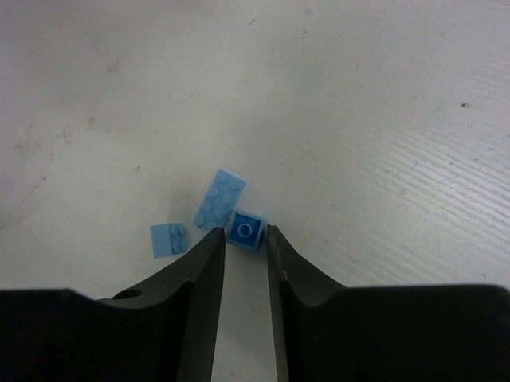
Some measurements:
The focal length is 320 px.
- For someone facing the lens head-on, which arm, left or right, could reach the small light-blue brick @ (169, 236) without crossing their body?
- Right
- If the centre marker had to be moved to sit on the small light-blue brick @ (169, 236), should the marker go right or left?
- Left
